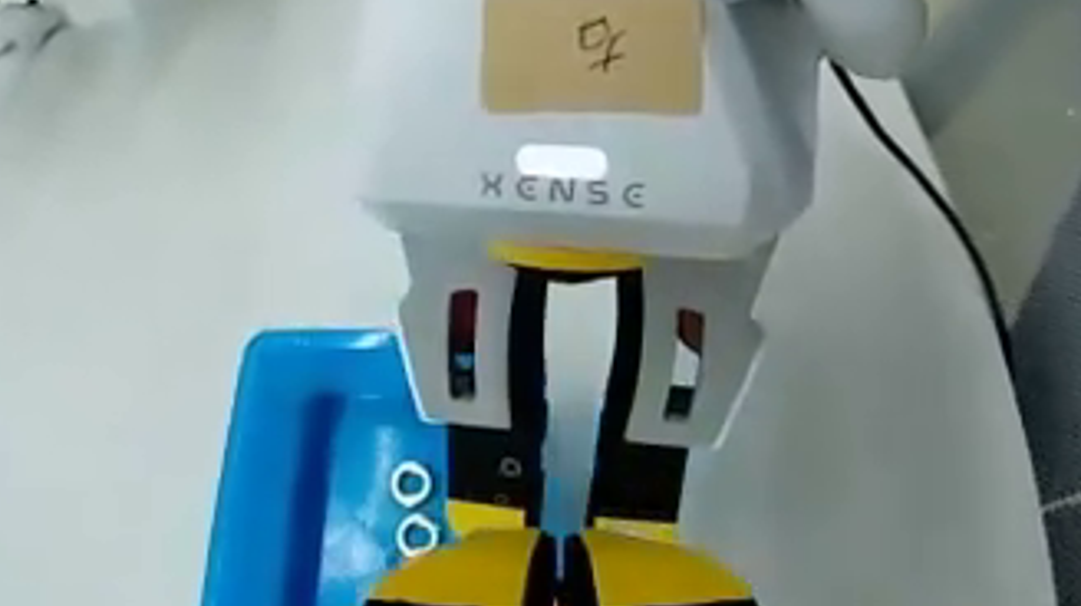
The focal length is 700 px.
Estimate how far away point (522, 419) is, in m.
0.164
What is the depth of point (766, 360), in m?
0.299
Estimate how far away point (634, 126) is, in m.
0.079
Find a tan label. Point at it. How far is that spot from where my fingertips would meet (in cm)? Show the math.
Where the fingertips would meet: pixel (576, 544), depth ≈ 11.6 cm
Tan label: pixel (565, 47), depth ≈ 7.9 cm
Ahead = object depth - fingertip depth = 7.9 - 11.6 = -3.7 cm
Right of the fingertips ≈ -0.3 cm
Down from the fingertips ≈ -7.8 cm
Distance = sqrt(ahead^2 + right^2 + down^2) = sqrt((-3.7)^2 + (-0.3)^2 + (-7.8)^2) = 8.6 cm
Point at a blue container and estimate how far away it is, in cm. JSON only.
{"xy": [324, 429], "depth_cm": 29.4}
